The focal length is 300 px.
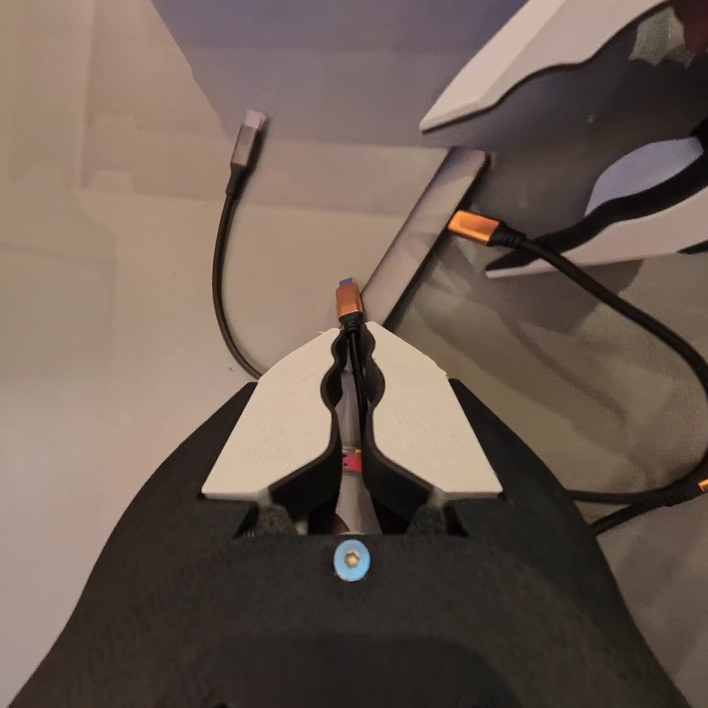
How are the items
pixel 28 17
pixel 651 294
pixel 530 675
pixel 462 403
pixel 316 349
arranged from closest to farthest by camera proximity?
1. pixel 530 675
2. pixel 462 403
3. pixel 316 349
4. pixel 651 294
5. pixel 28 17

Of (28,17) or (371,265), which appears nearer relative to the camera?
(371,265)

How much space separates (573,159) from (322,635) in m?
0.205

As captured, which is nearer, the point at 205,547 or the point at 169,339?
the point at 205,547

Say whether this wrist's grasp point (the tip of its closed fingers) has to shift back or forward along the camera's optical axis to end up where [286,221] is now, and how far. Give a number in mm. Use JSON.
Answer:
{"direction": "forward", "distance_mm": 20}

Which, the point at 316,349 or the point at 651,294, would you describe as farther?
the point at 651,294

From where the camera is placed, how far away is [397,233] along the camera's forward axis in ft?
0.508

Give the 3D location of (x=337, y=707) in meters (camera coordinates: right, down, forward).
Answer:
(-0.002, 0.043, 0.036)

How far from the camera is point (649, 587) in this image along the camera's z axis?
144 mm

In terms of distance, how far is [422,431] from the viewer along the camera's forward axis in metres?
0.077

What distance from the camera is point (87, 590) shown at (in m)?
0.049

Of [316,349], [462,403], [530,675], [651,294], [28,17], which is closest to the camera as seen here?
[530,675]

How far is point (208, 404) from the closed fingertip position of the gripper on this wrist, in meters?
0.096

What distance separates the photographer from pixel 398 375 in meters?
0.096

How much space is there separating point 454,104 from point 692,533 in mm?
216

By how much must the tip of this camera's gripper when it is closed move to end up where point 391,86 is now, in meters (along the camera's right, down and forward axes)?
(0.020, -0.130, 0.014)

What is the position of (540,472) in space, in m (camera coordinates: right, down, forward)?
(0.042, 0.027, 0.067)

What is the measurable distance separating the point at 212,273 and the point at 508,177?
163mm

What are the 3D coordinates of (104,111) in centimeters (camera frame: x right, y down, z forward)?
(-14.6, -14.2, 17.4)

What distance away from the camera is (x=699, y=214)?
0.095 metres

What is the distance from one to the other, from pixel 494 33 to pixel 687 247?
0.141 meters

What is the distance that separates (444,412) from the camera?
8.2 cm

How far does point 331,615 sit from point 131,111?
0.834ft

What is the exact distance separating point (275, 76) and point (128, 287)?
0.473ft

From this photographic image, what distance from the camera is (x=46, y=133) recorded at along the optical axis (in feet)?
0.585

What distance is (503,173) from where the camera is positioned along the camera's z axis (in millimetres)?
150

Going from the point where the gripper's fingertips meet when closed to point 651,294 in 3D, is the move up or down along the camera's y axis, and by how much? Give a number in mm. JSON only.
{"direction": "up", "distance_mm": 18}
